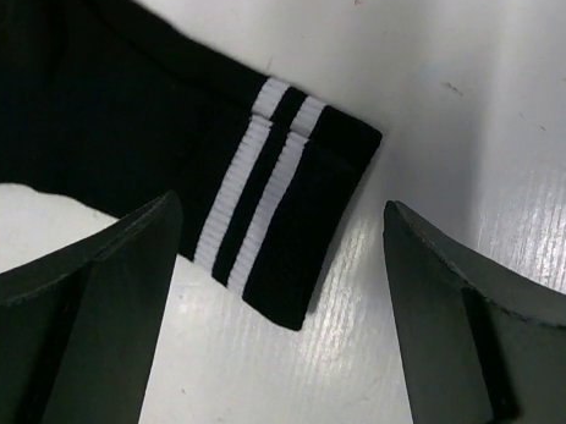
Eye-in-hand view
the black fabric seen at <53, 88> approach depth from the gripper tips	8.4 cm
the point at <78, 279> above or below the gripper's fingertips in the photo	below
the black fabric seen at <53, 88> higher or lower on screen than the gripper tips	higher
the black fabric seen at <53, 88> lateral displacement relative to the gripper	left: 11.2 cm
